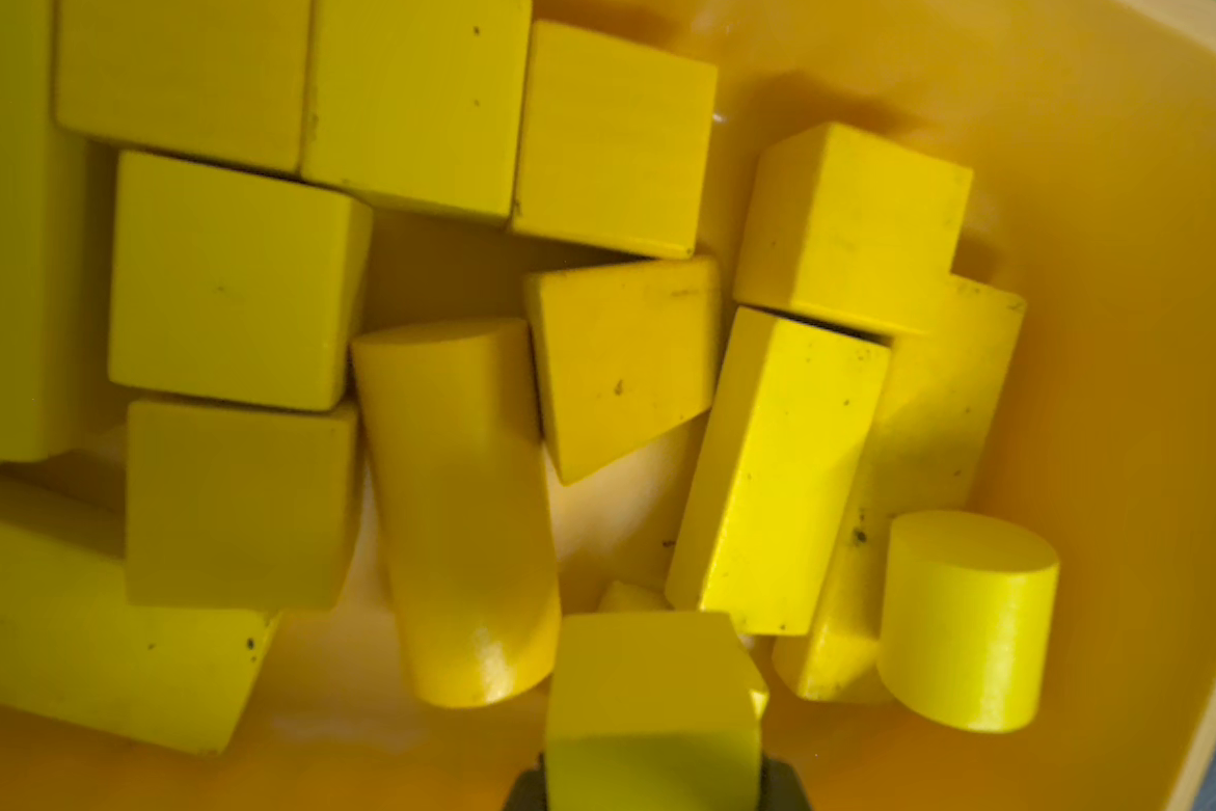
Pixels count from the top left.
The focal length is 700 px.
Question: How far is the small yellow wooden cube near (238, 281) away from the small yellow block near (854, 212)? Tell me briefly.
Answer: About 9.6 cm, straight-line.

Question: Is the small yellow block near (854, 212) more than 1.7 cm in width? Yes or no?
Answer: Yes

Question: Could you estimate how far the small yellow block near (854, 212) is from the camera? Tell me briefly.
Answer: Maybe 11.9 cm.

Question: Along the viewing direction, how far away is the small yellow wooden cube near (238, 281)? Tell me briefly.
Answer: Looks like 9.8 cm.

